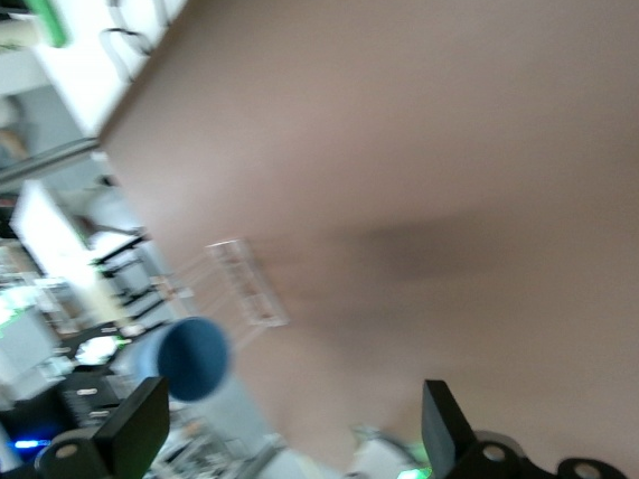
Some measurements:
depth check: the surface at (159, 68) vs the surface at (554, 48), which is farther
A) the surface at (554, 48) B) the surface at (159, 68)
B
dist the surface at (307, 401) to the surface at (420, 413)?
A) 244 millimetres B) 433 millimetres
B
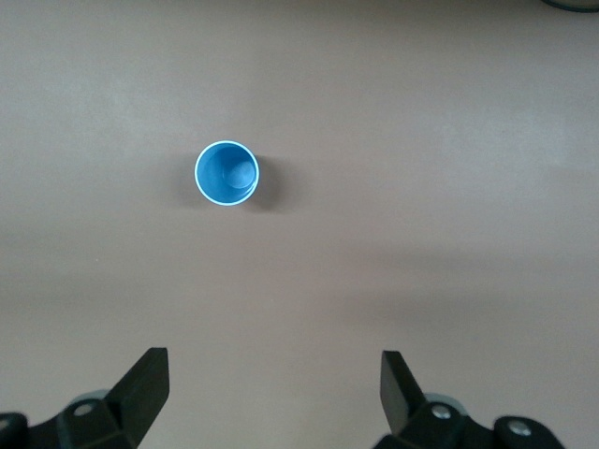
dist the surface at (524, 73) to the cup seen at (226, 172)?
A) 1045 millimetres B) 468 millimetres C) 700 millimetres
B
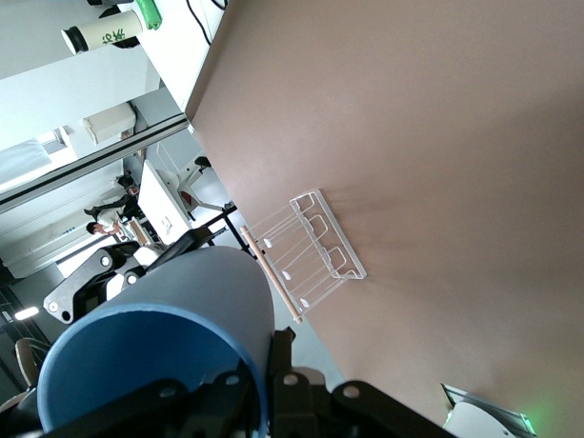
dist the white bottle seen at (104, 32) to the surface at (486, 4)?
A) 1114 millimetres B) 1747 millimetres
A
